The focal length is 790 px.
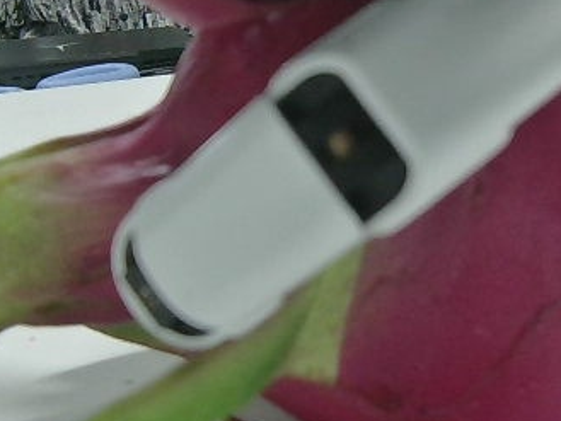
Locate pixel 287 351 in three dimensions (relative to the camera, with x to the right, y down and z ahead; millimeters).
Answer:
(1, 19, 109)

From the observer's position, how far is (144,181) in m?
0.109

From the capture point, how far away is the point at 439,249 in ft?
0.356

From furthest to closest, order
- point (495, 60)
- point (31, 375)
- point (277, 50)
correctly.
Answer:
point (31, 375)
point (277, 50)
point (495, 60)

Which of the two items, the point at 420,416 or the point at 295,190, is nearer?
the point at 295,190

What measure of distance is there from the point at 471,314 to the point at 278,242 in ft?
0.140

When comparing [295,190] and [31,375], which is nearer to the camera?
[295,190]

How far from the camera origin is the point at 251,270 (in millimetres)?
81

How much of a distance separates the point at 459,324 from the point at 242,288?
41 millimetres

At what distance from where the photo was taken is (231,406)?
4.16 inches

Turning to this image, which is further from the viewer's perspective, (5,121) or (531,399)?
(5,121)

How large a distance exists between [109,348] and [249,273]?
5.88 inches

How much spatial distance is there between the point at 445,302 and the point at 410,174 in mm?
40

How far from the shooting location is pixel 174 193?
0.082m

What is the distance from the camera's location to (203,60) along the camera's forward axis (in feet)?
0.349

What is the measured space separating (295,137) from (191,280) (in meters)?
0.019

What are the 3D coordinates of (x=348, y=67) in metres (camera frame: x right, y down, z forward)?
(0.006, -0.013, 0.073)

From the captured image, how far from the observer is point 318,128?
0.075 meters

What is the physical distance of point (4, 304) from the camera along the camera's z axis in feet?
0.373

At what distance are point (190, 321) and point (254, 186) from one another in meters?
0.017

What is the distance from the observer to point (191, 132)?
0.351 ft

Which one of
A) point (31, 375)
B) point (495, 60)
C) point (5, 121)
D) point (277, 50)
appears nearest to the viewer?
point (495, 60)

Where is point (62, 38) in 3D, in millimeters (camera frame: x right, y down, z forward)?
(-300, -240, 1131)
